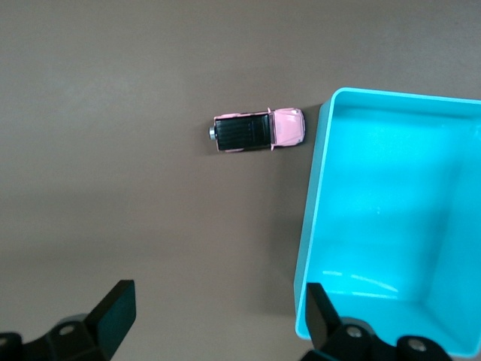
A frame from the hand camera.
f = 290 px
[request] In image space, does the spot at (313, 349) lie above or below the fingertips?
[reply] Below
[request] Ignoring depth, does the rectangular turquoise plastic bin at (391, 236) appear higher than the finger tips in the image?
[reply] Yes
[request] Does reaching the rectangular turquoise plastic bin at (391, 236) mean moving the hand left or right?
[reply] Right
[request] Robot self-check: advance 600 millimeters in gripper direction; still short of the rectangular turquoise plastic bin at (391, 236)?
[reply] No
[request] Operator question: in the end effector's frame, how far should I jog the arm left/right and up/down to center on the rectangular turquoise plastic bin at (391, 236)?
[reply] Right 245 millimeters / down 58 millimeters
